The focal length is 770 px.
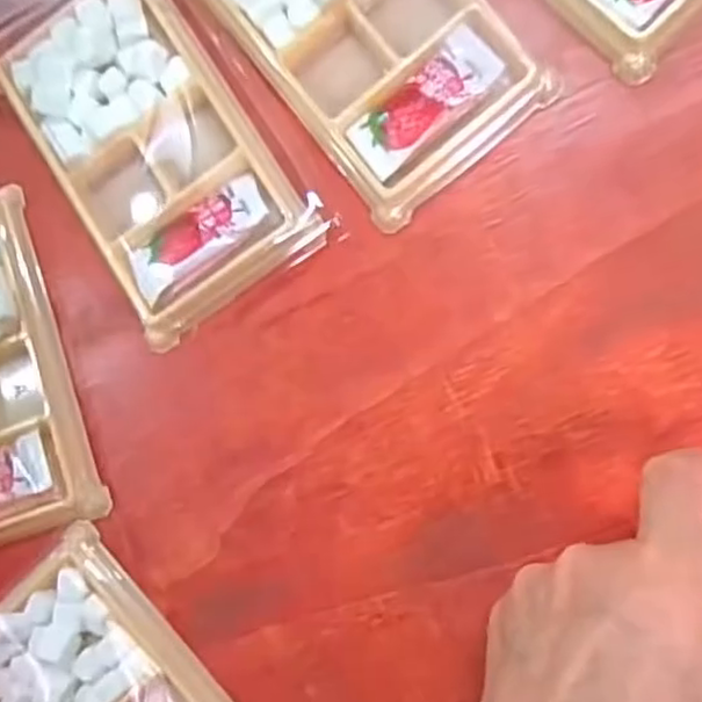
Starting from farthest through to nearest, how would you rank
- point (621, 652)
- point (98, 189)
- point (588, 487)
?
point (98, 189)
point (588, 487)
point (621, 652)

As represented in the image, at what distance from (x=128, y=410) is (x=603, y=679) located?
0.195 m

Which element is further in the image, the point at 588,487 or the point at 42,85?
the point at 42,85

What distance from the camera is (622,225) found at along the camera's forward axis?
0.904 ft

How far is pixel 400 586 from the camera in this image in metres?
0.277

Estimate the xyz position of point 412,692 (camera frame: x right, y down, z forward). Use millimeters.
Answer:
(22, 124, 272)

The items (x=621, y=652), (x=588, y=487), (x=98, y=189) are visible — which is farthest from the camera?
(x=98, y=189)

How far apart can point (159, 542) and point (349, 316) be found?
4.47 inches

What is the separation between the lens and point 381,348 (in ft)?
0.933

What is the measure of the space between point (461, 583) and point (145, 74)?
0.222m

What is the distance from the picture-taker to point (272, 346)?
0.951 feet

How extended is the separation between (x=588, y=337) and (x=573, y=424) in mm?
31

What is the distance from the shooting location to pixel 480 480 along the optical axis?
27.5 cm

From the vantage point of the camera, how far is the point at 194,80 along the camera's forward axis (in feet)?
0.971

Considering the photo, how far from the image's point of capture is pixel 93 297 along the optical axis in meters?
0.307

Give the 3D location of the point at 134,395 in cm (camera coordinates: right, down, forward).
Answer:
(-8.4, 1.7, 30.0)

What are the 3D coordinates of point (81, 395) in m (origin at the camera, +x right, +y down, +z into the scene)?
(-0.106, 0.018, 0.304)

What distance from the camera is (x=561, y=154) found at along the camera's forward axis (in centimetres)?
28.2

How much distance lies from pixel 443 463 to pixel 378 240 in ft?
0.280

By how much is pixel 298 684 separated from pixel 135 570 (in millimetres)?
76

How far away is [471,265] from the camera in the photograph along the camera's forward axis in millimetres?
283

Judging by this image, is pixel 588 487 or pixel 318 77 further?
pixel 318 77
